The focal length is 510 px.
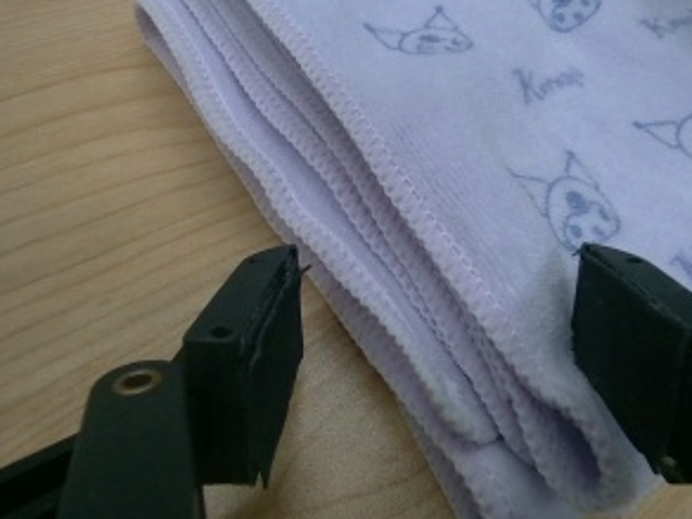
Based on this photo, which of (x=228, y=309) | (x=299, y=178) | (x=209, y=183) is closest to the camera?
(x=228, y=309)

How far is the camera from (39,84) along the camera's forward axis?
150mm

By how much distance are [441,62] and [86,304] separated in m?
0.102

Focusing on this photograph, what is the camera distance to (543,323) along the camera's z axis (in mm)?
84

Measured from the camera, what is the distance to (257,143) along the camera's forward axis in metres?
0.122

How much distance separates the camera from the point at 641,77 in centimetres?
13.5

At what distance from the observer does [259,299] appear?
0.252 ft

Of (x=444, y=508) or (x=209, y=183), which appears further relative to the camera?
(x=209, y=183)

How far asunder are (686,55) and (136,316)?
16.1 cm

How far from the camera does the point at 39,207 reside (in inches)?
5.15

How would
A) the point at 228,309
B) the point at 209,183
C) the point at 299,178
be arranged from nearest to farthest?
the point at 228,309, the point at 299,178, the point at 209,183

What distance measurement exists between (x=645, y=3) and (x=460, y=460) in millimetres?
147

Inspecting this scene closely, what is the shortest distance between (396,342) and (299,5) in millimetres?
89

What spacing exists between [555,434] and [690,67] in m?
0.117

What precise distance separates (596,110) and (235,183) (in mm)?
97

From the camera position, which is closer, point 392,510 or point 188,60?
point 392,510

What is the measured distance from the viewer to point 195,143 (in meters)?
0.144

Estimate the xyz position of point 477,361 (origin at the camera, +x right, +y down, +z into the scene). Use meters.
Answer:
(0.022, 0.017, 0.084)

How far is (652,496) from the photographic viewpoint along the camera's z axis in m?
0.105

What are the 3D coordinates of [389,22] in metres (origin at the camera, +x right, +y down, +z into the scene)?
(0.012, -0.063, 0.135)

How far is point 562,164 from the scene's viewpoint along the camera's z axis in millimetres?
113

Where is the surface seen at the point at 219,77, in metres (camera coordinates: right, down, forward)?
(-0.032, -0.046, 0.131)

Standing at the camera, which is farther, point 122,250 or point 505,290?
point 122,250
